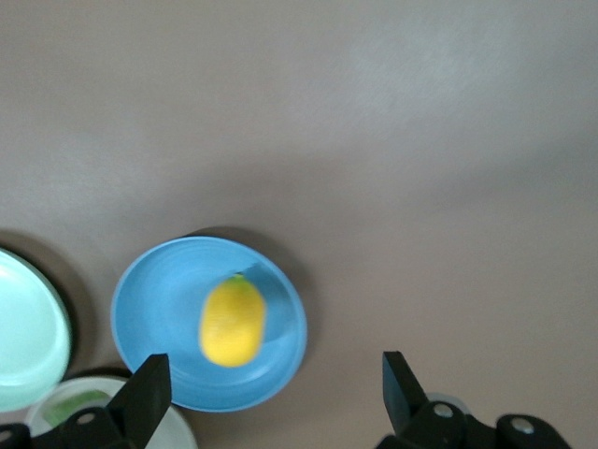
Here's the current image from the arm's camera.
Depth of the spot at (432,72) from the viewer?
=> 328 millimeters
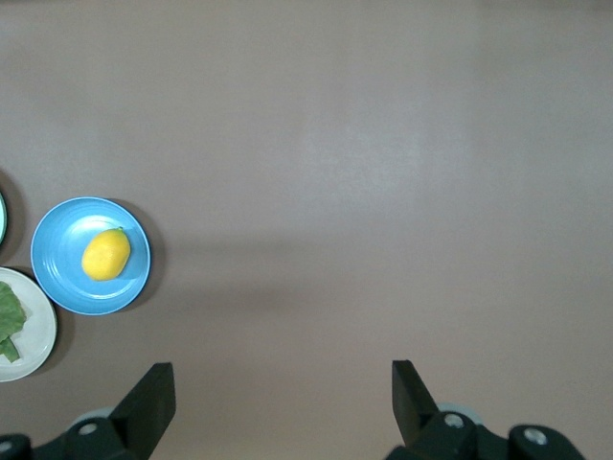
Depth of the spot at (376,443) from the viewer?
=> 666 millimeters
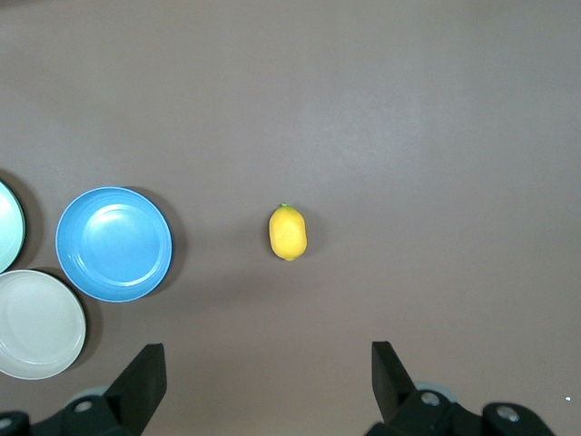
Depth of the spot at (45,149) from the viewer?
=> 613 millimeters
